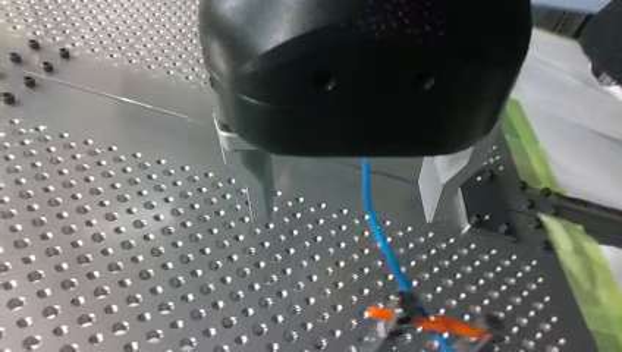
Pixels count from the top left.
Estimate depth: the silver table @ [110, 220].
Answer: 322 millimetres
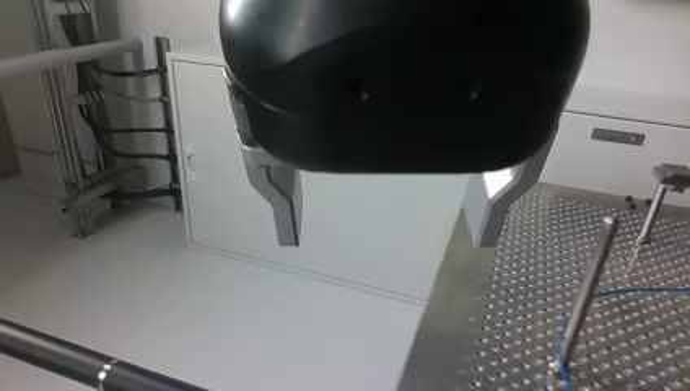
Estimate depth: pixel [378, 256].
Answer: 1600 millimetres
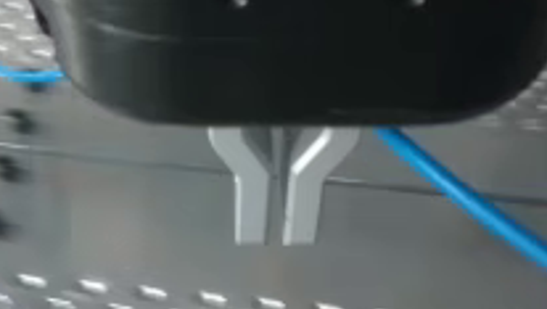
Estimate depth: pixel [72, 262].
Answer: 270 millimetres
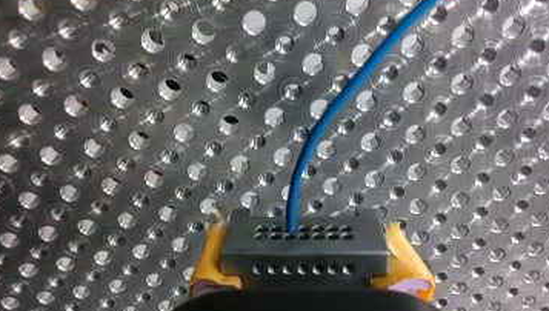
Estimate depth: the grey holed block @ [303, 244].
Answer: 113 millimetres
